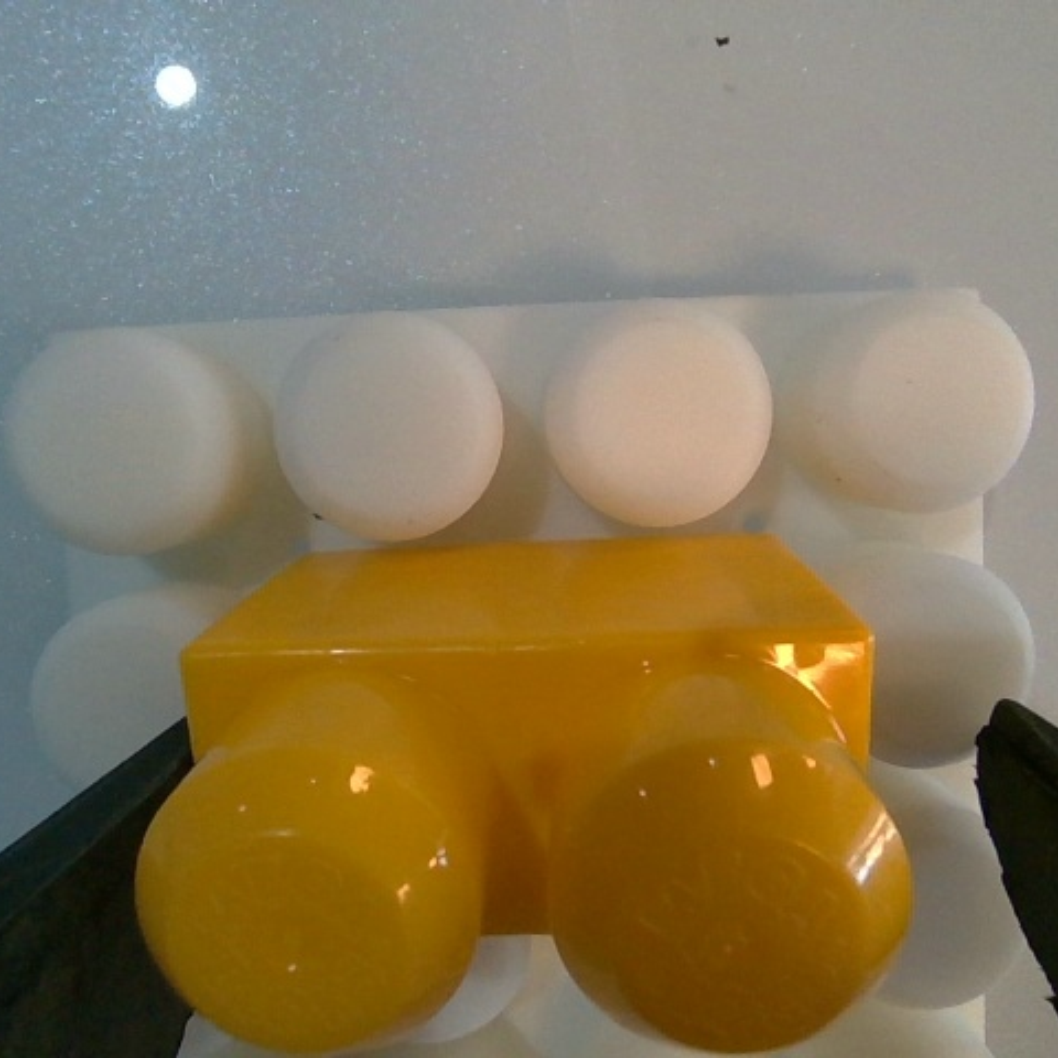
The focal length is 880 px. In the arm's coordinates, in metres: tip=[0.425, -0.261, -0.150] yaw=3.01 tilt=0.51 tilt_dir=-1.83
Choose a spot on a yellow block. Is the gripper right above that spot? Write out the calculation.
Yellow block: at (523, 730)
Going straight down, the gripper lands at: (609, 725)
Gap right in the image ≈ -0.013 m
Gap up in the image ≈ 0.005 m
Image right, in the arm's axes = (cos(yaw), sin(yaw)) = (cos(3.01), sin(3.01)) = (-0.991, 0.131)
Image up, in the arm's axes = (-sin(yaw), cos(yaw)) = (-0.131, -0.991)
Move = gap right × image right + gap up × image up = -0.013 × (-0.991, 0.131) + 0.005 × (-0.131, -0.991) = (0.012, -0.007) m
Target = tip + move = (0.425, -0.261) + (0.012, -0.007) = (0.437, -0.268) m
Length of the move = √(0.012² + (-0.007)²) = 0.014 m
Lined up (within 0.02 m)? 0.014 < 0.02, so yes
